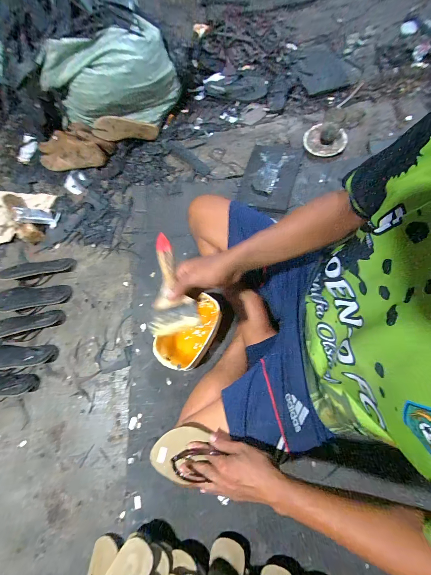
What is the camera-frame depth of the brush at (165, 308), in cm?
40.7
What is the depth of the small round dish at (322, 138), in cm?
86.1
